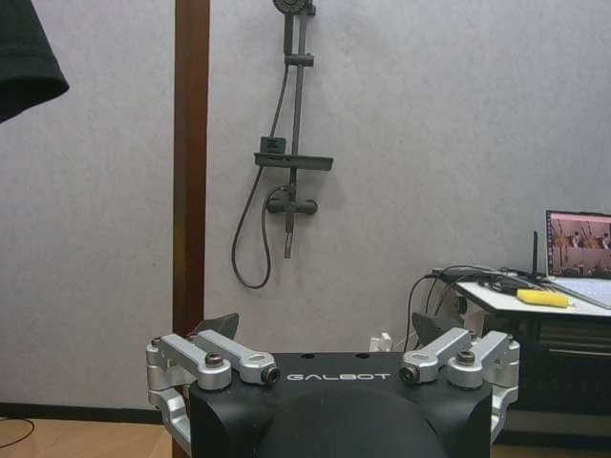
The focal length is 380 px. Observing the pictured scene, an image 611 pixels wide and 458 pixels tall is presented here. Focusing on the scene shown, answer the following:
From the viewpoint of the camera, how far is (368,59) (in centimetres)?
137.1

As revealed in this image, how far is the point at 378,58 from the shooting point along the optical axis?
53.97 inches

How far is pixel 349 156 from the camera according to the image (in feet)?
4.634

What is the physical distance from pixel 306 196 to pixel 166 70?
68.9 centimetres

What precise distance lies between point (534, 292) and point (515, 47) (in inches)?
36.21

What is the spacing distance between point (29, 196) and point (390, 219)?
1391 millimetres

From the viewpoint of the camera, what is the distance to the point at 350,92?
1.385 metres

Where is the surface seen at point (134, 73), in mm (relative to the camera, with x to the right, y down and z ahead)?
(-640, -592, 1375)

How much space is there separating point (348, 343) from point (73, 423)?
1157mm

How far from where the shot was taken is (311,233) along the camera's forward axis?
4.743ft

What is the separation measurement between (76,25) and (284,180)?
945mm

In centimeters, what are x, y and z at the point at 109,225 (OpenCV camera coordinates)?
(-76.4, -3.3, 143.8)

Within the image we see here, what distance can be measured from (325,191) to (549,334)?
0.845m

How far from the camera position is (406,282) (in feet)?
4.819

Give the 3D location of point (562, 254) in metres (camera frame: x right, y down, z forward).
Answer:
(0.850, 0.067, 1.241)

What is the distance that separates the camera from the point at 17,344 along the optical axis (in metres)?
1.493

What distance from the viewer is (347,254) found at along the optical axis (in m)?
1.456

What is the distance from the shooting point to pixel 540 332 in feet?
3.384
